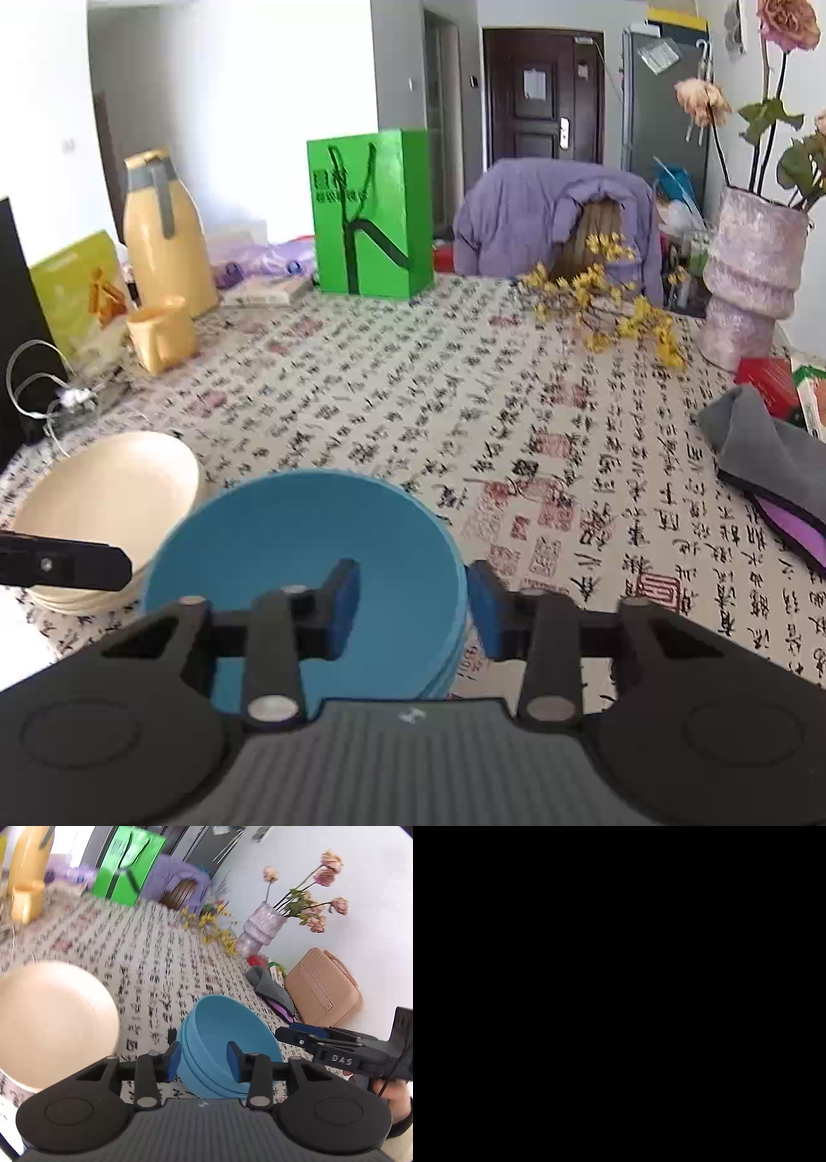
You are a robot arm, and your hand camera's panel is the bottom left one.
Please report the distance between the lens and point (323, 1057). I need it in cm. Answer: 16.4 centimeters
Please report the distance between the lens and point (212, 1070). I need it in cm. Answer: 18.7 centimeters
Please report the distance between the lens and the tan case near (323, 989). I need it in cm. Answer: 58.5 centimeters
Please report the distance between the lens and point (292, 893). I need it in cm. Answer: 52.6 centimeters
Please report the distance between the lens and point (169, 1024). I need it in cm. Answer: 33.1 centimeters
Please report the distance between the lens and point (236, 1143). I need it in cm. Answer: 4.1 centimeters
For this image, determine the depth of point (54, 1072). I need it in cm. Answer: 17.0 centimeters
What's the camera's distance to point (288, 920) (cm)? Answer: 105.8 centimeters
